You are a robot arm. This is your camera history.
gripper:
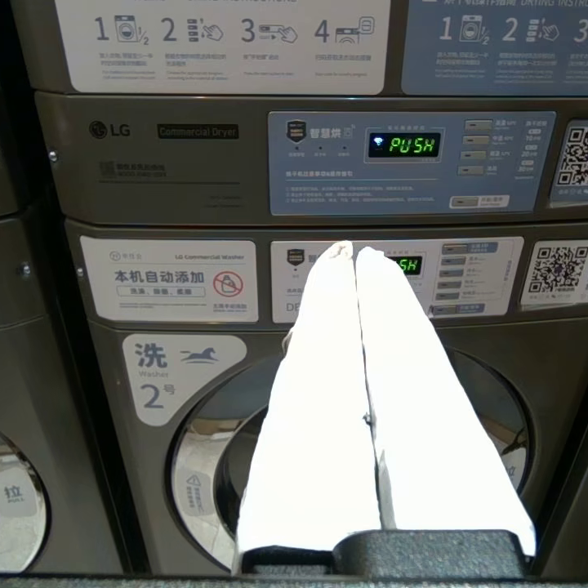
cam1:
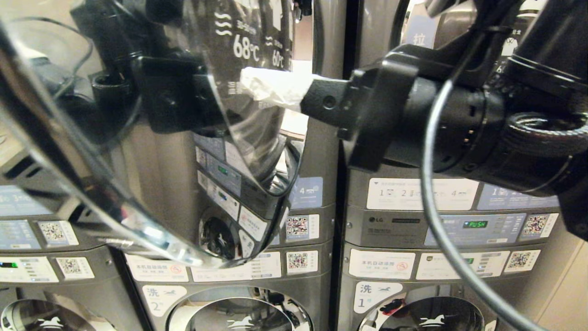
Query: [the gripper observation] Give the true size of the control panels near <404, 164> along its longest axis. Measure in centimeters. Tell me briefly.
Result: About 28.3 centimetres, I think.
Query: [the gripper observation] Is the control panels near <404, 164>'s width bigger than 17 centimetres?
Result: no
